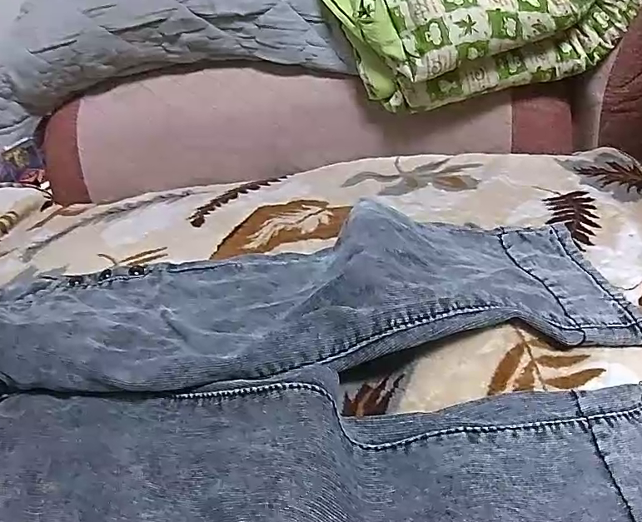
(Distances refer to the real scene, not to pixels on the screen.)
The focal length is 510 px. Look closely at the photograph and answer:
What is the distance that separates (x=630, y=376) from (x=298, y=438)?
21.2 cm

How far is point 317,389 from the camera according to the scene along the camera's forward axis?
0.819 feet

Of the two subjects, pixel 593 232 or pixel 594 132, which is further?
pixel 594 132

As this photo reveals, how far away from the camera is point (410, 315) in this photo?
27.5 cm

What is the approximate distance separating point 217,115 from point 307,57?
5.76 inches

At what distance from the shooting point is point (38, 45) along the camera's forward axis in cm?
66.4

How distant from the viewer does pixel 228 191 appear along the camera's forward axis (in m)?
0.645

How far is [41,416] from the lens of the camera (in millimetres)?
283

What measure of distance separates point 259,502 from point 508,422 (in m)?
0.130

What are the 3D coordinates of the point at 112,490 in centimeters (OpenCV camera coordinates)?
(-10.7, 11.0, 22.3)

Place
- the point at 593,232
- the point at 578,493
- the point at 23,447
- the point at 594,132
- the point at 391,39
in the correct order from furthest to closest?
1. the point at 594,132
2. the point at 391,39
3. the point at 593,232
4. the point at 23,447
5. the point at 578,493

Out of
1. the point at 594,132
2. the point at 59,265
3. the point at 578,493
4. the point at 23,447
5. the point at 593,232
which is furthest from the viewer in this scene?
the point at 594,132

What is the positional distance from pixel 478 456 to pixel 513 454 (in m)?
0.018

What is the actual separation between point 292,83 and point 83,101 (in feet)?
1.078

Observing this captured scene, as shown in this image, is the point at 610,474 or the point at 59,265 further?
the point at 59,265

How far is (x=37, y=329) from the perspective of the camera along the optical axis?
31.1 cm

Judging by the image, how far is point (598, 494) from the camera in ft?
0.642

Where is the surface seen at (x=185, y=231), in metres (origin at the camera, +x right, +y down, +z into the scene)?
(-0.142, -0.035, 0.533)

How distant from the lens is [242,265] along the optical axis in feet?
1.420

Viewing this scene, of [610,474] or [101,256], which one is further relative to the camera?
[101,256]

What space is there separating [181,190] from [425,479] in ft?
1.857

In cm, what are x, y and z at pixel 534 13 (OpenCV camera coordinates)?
(25.1, -32.4, 54.6)

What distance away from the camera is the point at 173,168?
0.719 metres
